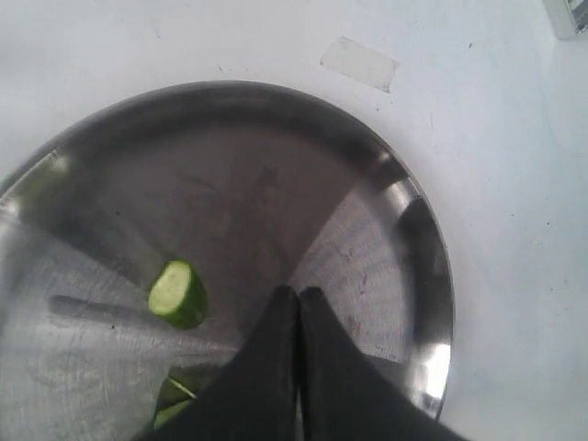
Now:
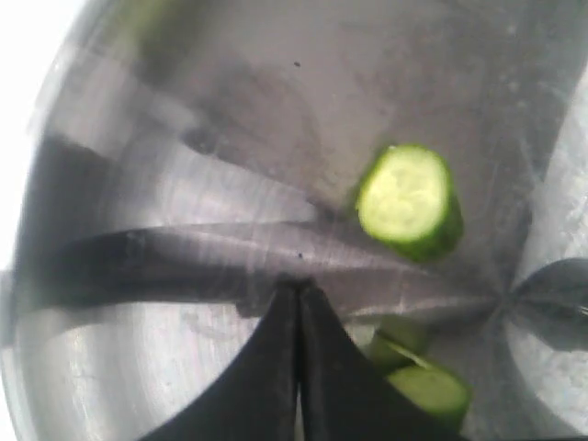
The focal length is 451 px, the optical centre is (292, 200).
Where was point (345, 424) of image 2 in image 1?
on the gripper
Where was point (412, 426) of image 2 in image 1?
on the gripper
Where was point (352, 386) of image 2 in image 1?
on the gripper
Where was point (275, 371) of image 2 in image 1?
on the gripper
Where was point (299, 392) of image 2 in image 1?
on the gripper
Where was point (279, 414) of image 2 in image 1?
on the gripper
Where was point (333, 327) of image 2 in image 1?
on the gripper
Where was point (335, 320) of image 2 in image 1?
on the gripper
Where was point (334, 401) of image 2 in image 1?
on the gripper
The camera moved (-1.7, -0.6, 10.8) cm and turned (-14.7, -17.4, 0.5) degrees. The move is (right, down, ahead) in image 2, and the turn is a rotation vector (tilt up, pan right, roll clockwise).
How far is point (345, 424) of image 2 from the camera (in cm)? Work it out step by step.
Same point in image 1: it moves with the camera, so can't triangulate
Estimated depth ≈ 6.2 cm
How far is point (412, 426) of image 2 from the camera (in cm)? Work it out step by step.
Same point in image 1: it moves with the camera, so can't triangulate
Estimated depth ≈ 6.1 cm
